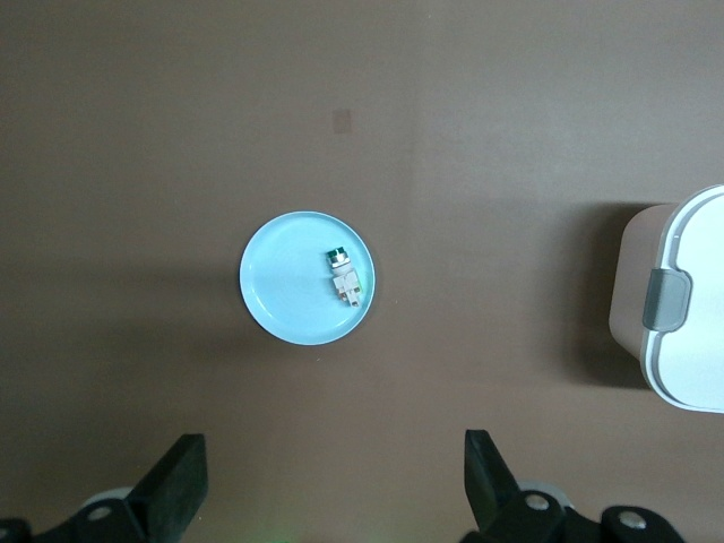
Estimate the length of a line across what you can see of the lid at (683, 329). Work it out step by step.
Actual size ≈ 21.6 cm
Opposite edges: (683, 203), (683, 407)
Size in pixels = 407 − 203 = 204 px
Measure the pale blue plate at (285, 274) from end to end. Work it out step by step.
Actual size ≈ 18.5 cm
Opposite edges: (240, 278), (375, 278)
Size in pixels = 375 − 240 = 135 px
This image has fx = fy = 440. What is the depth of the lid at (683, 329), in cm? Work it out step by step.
Depth = focal length × actual size ÷ size in pixels = 440 × 21.6 ÷ 204 = 46.6 cm
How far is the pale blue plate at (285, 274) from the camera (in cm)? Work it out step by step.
Depth = focal length × actual size ÷ size in pixels = 440 × 18.5 ÷ 135 = 60.3 cm
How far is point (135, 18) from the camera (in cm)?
55.9
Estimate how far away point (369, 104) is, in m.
0.565
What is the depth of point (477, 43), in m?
0.546
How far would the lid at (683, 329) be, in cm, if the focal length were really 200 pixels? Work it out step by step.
Depth = focal length × actual size ÷ size in pixels = 200 × 21.6 ÷ 204 = 21.2 cm
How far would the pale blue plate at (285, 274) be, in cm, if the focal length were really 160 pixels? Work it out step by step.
Depth = focal length × actual size ÷ size in pixels = 160 × 18.5 ÷ 135 = 21.9 cm
